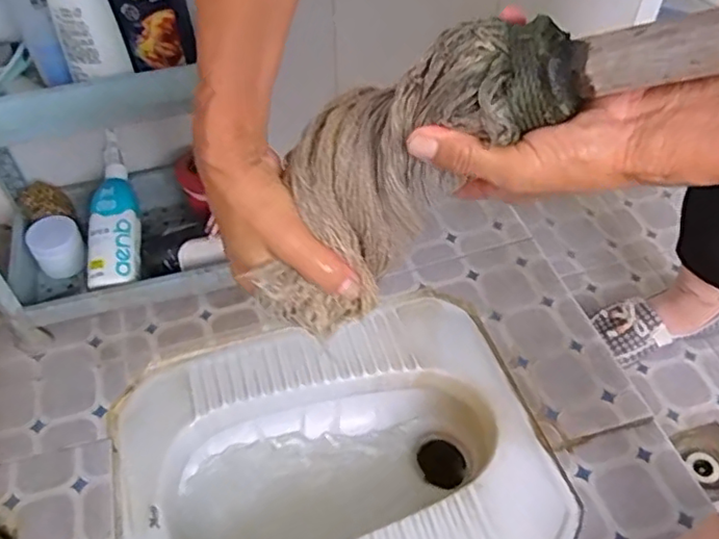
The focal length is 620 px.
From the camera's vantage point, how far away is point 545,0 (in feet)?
3.192

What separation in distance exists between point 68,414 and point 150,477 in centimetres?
14.3

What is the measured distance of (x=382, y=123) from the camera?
0.373 m

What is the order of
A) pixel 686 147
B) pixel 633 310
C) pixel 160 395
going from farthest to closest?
pixel 633 310 → pixel 160 395 → pixel 686 147

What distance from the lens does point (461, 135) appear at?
0.328 meters

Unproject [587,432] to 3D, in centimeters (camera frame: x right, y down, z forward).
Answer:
(26.5, 19.0, 73.5)

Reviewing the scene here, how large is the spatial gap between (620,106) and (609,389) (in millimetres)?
531

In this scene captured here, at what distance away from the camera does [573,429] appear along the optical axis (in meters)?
0.738

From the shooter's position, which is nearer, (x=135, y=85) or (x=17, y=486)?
(x=135, y=85)

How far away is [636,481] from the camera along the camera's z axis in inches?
27.53

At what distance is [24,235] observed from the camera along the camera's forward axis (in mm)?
865

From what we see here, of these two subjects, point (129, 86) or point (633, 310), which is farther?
point (633, 310)

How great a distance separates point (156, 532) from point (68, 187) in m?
0.532

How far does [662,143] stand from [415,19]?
26.97 inches

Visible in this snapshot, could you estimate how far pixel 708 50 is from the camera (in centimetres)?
29.0

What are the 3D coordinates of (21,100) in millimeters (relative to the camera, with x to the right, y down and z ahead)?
(-320, -160, 573)

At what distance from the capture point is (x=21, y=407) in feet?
2.542

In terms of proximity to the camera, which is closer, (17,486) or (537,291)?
(17,486)

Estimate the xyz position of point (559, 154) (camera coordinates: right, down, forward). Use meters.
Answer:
(0.101, -0.058, 0.320)

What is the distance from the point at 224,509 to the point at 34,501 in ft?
0.732

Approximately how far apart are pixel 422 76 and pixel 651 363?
748mm

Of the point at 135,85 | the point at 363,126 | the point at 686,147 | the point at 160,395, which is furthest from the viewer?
the point at 160,395

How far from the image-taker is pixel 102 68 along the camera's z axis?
0.595 meters
